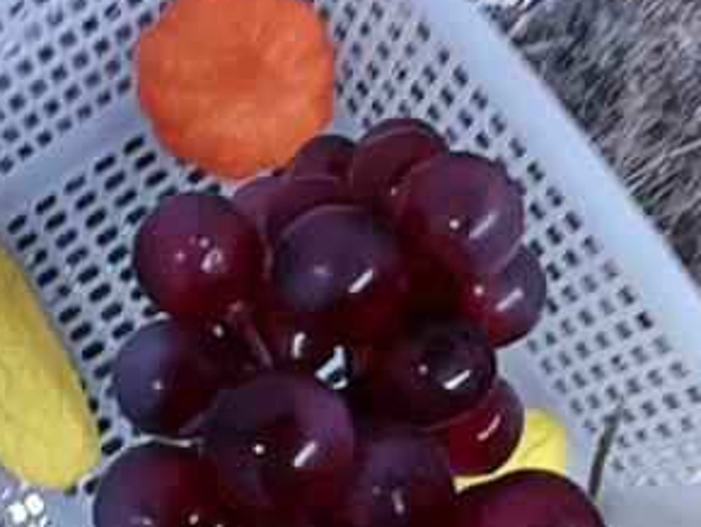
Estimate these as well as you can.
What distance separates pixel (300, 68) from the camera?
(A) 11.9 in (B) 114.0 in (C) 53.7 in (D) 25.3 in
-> (A) 11.9 in
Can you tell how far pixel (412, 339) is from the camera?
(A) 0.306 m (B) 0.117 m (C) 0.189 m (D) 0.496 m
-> (B) 0.117 m
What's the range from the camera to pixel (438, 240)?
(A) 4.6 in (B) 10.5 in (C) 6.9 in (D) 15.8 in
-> (A) 4.6 in
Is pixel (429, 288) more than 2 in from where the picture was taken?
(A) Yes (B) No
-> (A) Yes
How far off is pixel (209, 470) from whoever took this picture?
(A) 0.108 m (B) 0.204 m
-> (A) 0.108 m
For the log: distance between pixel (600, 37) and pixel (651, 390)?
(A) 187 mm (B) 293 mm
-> (A) 187 mm
